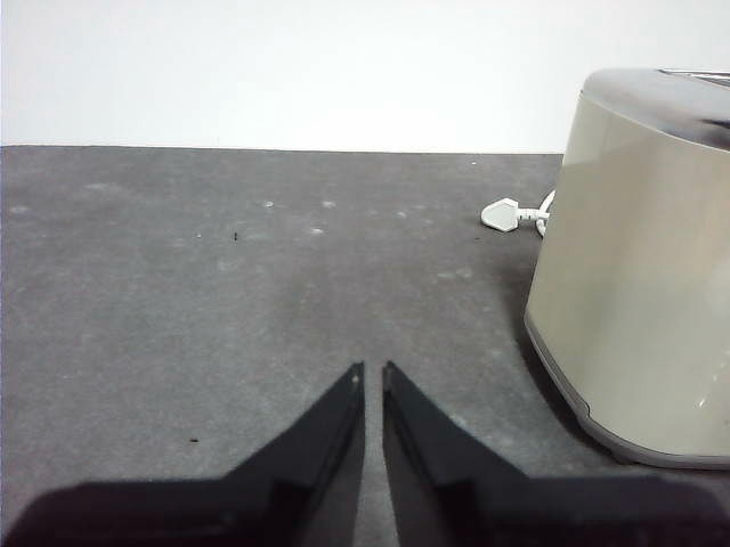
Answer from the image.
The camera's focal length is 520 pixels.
Input: Suppose a grasp at the current spot misses the toaster at column 639, row 262. Seen from the camera, which side of the empty grasp is the toaster at column 639, row 262 on, right or left?
A: right B: left
Output: A
Input: Which vertical edge of the picture, left or right, is furthest from the toaster at column 639, row 262?
A: right B: left
Output: B
Input: If this photo were converted to a disparity image with closer points shown lighter, which would be darker, the white plug at column 502, row 212 or the toaster at column 639, row 262?
A: the white plug B: the toaster
Output: A
